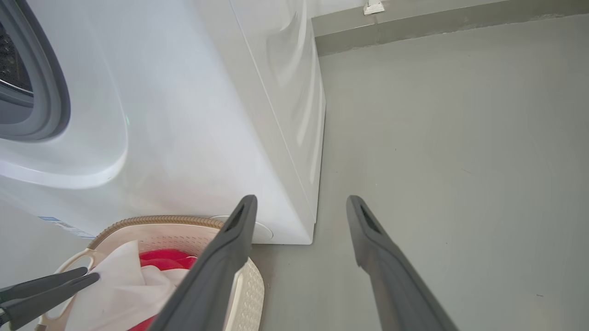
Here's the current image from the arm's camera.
Operator: distance the point at [159, 279] and the point at [120, 195]
Report lengths in m.
Robot: 0.133
Operator: What's the camera's distance to the point at [236, 173] in m?
Robot: 0.240
Operator: How far into the scene is the point at [479, 238], counting from the camera in m?
Robot: 0.324
Operator: Work out whether the point at [120, 195] or the point at [103, 135] is the more distant one.
Robot: point at [120, 195]
Operator: Is the point at [159, 279] in excess of 0.7 m from the lens? Reply YES or NO.
Robot: NO.
Operator: Can you tell how far the point at [304, 131] is from the camera in m?
Robot: 0.361
